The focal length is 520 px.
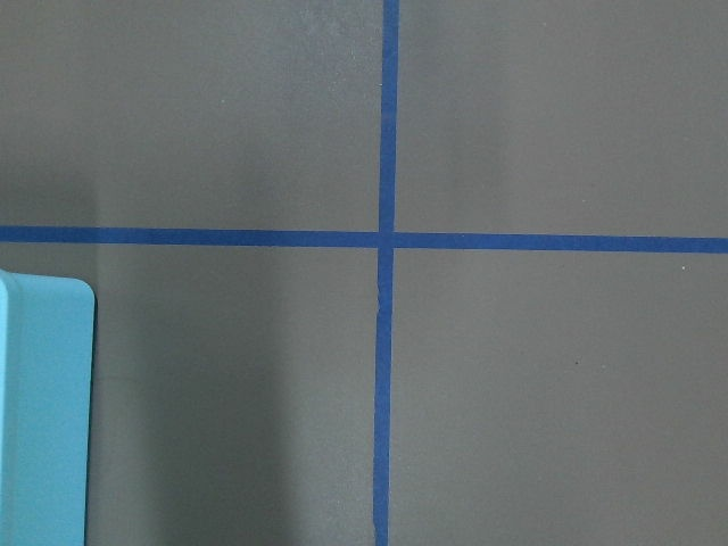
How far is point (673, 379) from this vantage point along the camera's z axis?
1.169ft

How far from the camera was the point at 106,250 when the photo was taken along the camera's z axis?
1.121ft

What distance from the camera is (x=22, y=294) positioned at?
258mm

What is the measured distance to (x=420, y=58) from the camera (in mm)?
347

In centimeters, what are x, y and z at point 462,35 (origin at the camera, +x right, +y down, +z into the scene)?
(6.5, -15.6, 34.8)

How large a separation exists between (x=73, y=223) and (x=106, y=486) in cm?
17.3

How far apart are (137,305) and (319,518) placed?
0.185 metres

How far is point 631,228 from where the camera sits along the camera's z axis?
35.3 centimetres

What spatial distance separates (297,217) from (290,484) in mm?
177

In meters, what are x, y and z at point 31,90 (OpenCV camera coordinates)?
(-0.216, -0.117, 0.339)

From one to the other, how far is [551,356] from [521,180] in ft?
0.394

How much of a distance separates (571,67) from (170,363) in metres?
0.331

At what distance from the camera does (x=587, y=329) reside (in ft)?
1.161

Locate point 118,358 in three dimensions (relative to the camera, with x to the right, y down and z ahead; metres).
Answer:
(-0.160, 0.057, 0.343)

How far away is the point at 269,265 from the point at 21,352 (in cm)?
14.5

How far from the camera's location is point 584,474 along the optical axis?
35.5cm

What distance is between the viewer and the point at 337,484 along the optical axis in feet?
1.146

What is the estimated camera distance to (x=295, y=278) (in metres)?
0.347
